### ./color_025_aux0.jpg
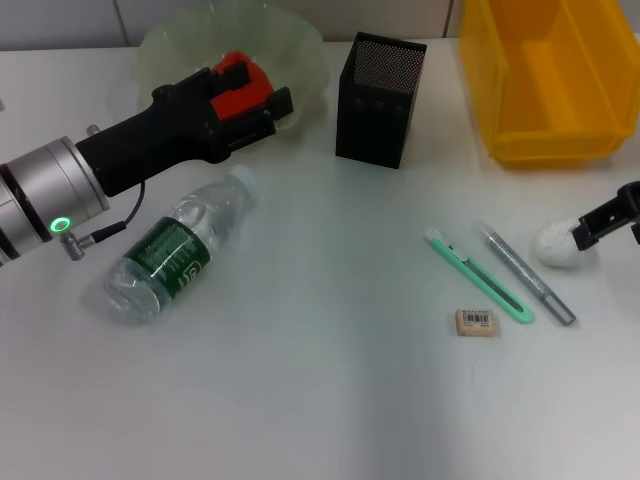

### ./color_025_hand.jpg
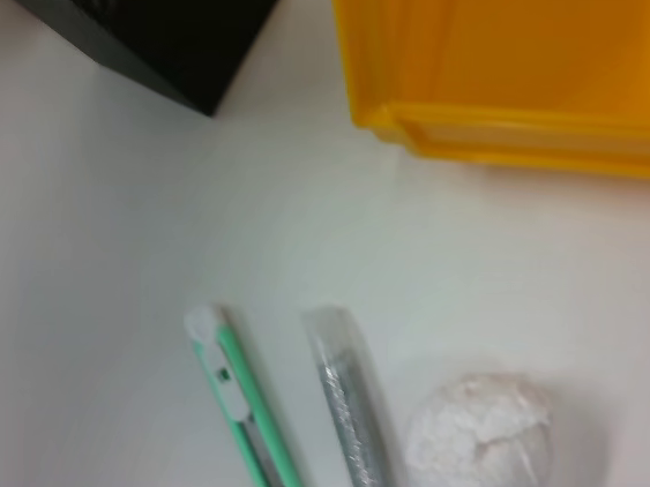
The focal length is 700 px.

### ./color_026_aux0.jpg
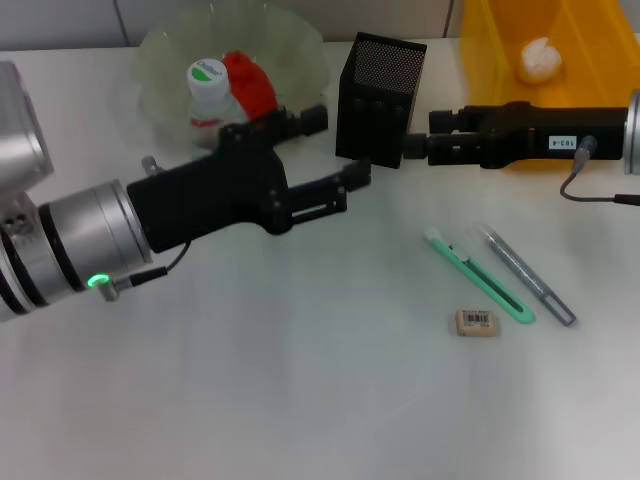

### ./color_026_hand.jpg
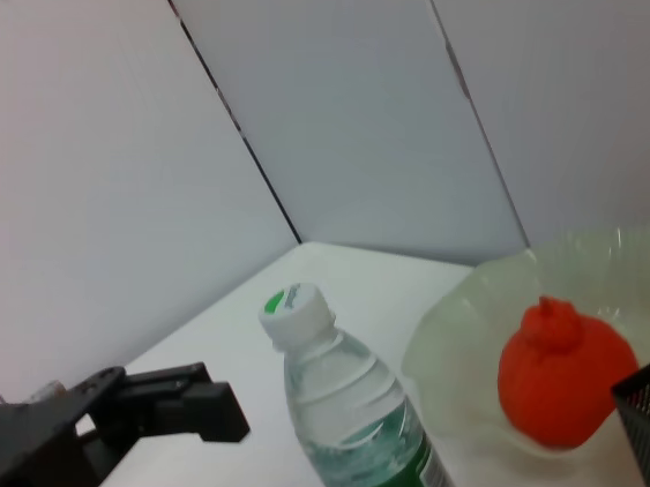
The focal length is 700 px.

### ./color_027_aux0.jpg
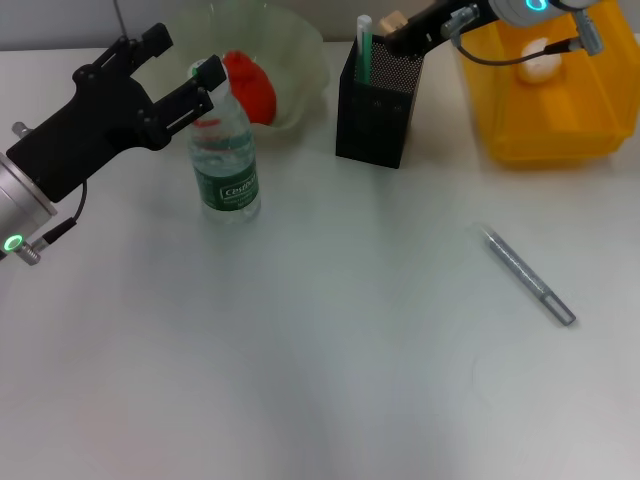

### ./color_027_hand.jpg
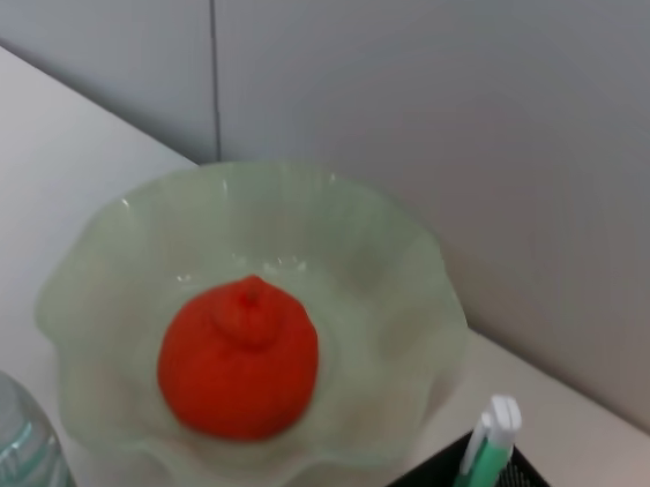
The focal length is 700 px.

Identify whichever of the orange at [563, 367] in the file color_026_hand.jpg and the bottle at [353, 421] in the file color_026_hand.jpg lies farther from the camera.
the orange
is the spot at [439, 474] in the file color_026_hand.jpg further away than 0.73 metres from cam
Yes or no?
no
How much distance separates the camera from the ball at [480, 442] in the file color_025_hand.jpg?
about 0.226 metres
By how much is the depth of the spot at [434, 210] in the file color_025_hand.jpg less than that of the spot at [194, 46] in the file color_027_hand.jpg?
0.187 metres
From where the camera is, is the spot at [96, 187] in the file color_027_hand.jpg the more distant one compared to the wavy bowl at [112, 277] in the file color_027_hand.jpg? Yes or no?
yes
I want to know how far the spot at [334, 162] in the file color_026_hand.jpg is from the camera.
about 0.773 metres
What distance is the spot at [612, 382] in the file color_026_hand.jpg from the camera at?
about 0.391 metres
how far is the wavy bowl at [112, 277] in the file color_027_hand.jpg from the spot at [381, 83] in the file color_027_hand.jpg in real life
about 0.183 metres
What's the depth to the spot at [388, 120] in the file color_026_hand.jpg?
about 0.653 metres
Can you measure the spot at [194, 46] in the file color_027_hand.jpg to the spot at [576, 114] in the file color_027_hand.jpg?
about 0.258 metres
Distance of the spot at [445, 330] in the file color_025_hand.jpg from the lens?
about 0.268 metres
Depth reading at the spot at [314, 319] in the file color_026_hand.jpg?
about 0.326 metres
